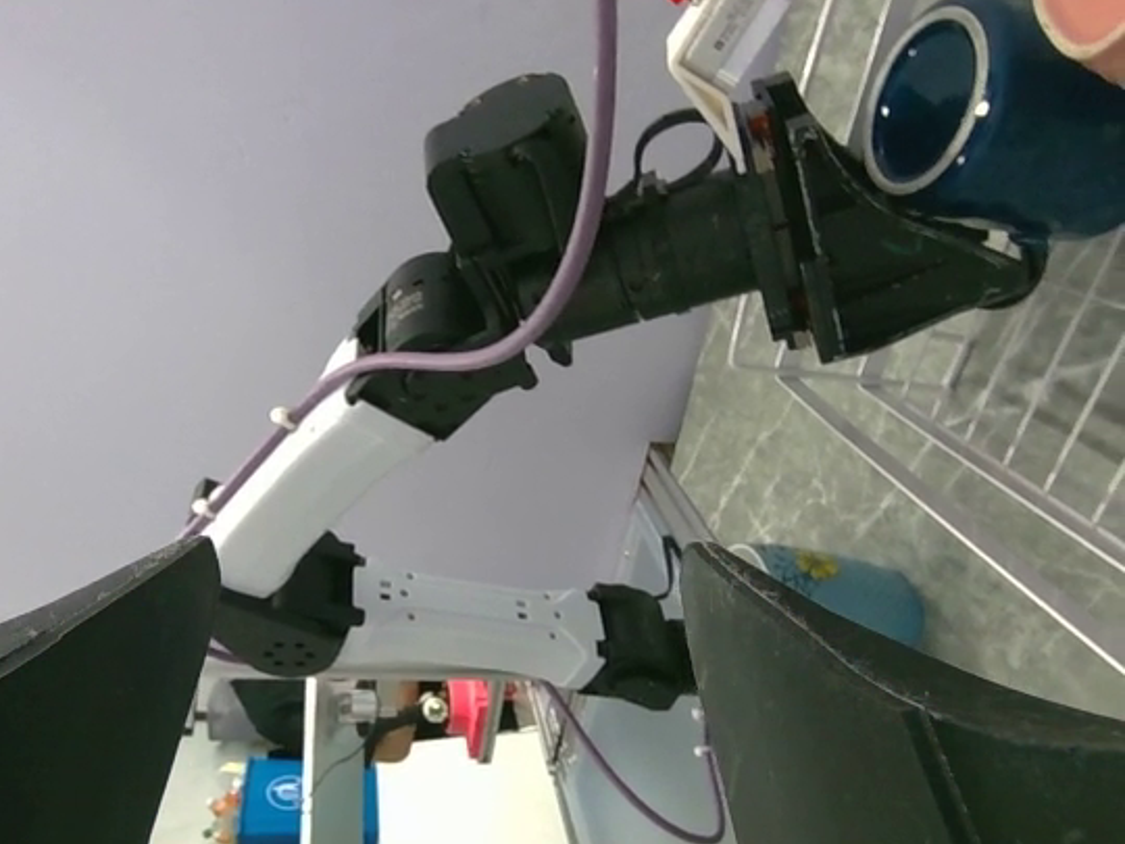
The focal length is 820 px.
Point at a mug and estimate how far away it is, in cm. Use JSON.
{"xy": [867, 592], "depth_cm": 47.9}
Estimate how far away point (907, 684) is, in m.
0.080
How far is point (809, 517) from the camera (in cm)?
61.2
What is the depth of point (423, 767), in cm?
249.0
